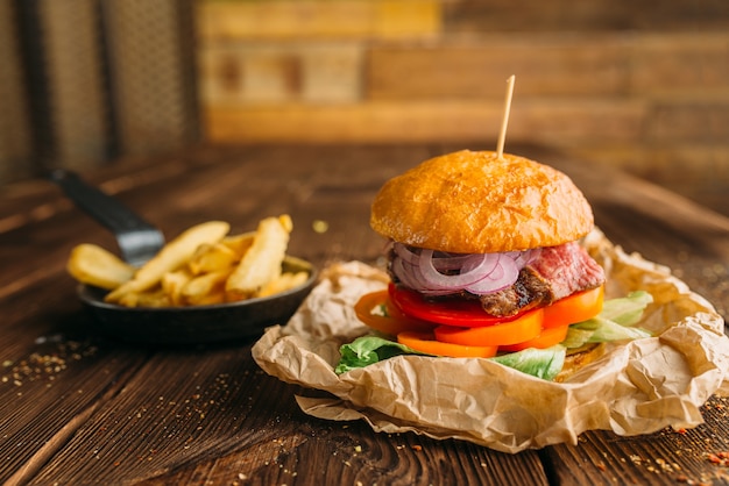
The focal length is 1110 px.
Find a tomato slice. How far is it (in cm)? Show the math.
Position in the image: (443, 309)
Edge pixels: (390, 298), (514, 319)
Apparent size = √((514 - 390)² + (319 - 298)²) = 126 px
Actual size ≈ 6.3 cm
Depth = focal length × actual size / apparent size = 1110 × 6.3 / 126 = 55.5 cm
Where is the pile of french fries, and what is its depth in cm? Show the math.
Position in the image: (195, 267)
Edge pixels: (73, 277), (306, 272)
Apparent size = √((306 - 73)² + (277 - 272)²) = 233 px
Actual size ≈ 13.2 cm
Depth = focal length × actual size / apparent size = 1110 × 13.2 / 233 = 62.9 cm
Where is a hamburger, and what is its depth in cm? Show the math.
Position in the image: (485, 259)
Edge pixels: (370, 224), (643, 299)
Apparent size = √((643 - 370)² + (299 - 224)²) = 283 px
Actual size ≈ 14.2 cm
Depth = focal length × actual size / apparent size = 1110 × 14.2 / 283 = 55.7 cm
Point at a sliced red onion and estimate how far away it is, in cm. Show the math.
Position in the image: (458, 270)
Edge pixels: (391, 269), (536, 258)
Apparent size = √((536 - 391)² + (269 - 258)²) = 145 px
Actual size ≈ 7.3 cm
Depth = focal length × actual size / apparent size = 1110 × 7.3 / 145 = 55.9 cm
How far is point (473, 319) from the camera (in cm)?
54.7
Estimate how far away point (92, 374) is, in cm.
59.2
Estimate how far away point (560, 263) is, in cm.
56.8
